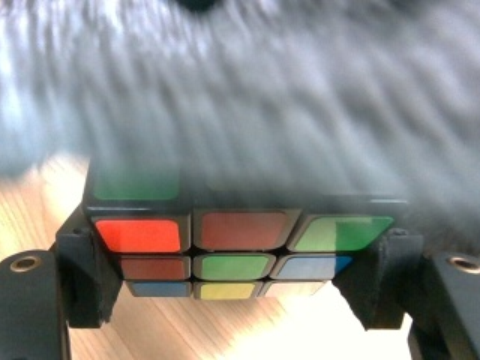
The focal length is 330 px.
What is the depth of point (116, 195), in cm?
6.7
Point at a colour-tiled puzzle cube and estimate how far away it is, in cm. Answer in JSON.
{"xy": [239, 248], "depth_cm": 7.9}
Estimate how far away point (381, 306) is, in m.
0.075
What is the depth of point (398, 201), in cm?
6.7
